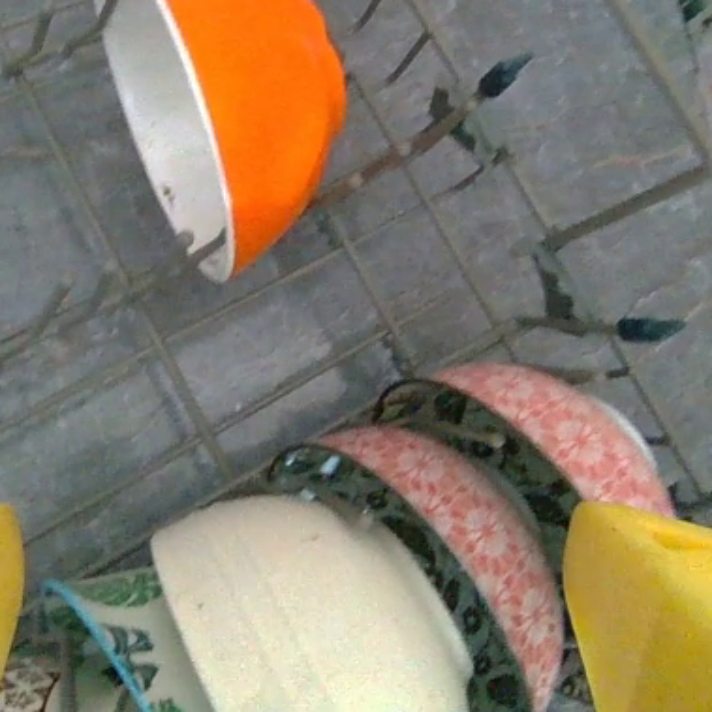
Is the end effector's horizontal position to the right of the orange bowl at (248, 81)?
Yes
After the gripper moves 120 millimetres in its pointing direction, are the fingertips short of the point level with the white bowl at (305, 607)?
No
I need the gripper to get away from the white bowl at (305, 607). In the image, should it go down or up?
Up
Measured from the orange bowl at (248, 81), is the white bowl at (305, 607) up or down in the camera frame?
Down
